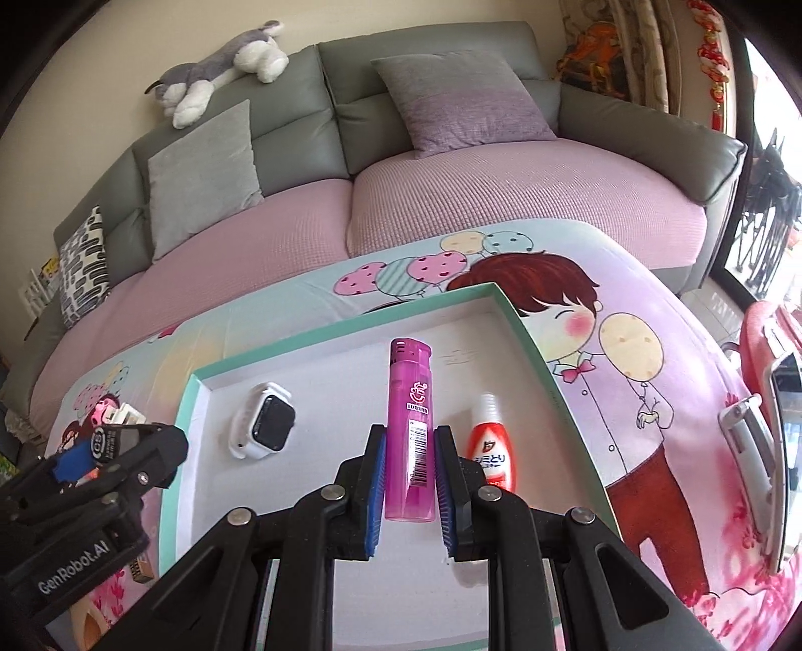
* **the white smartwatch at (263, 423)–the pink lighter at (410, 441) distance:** 132 mm.
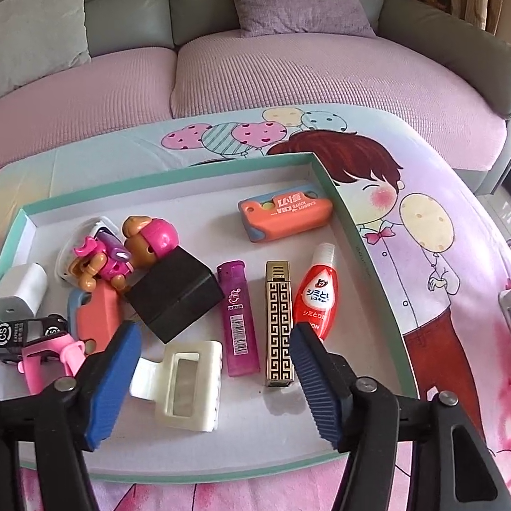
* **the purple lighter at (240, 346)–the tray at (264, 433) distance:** 57 mm.
